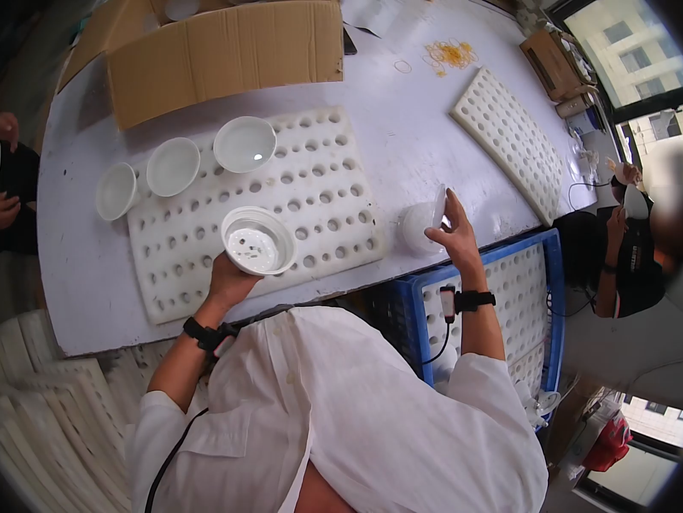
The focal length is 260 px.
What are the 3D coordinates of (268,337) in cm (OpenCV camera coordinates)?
(-8.9, 9.9, 30.3)

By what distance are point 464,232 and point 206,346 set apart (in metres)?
0.469

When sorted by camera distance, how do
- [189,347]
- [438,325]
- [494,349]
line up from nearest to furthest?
[189,347] → [494,349] → [438,325]

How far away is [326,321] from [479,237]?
548mm

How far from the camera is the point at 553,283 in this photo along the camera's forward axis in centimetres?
70.6

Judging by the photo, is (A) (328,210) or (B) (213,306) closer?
(B) (213,306)

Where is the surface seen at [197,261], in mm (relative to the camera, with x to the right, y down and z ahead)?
(-296, 10, 483)

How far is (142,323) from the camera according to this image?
18.45 inches

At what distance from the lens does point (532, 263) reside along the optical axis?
2.283 ft

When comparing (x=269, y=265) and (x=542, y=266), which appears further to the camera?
(x=542, y=266)

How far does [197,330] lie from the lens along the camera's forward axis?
1.108 feet

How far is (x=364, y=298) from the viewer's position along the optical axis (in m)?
0.917

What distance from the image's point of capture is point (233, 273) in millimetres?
371

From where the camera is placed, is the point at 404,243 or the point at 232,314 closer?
the point at 232,314

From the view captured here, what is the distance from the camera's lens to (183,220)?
476 millimetres

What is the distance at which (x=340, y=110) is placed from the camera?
0.548 meters

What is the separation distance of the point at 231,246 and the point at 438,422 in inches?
13.22

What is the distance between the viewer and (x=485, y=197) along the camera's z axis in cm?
68.6

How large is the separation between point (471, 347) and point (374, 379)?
24.6 centimetres

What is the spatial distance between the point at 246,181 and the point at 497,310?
0.738 metres

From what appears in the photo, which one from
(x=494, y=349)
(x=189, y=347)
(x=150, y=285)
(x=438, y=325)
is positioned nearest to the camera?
(x=189, y=347)

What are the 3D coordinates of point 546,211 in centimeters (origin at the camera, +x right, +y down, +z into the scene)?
(72.7, -15.7, 71.1)

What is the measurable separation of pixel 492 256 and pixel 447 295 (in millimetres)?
225
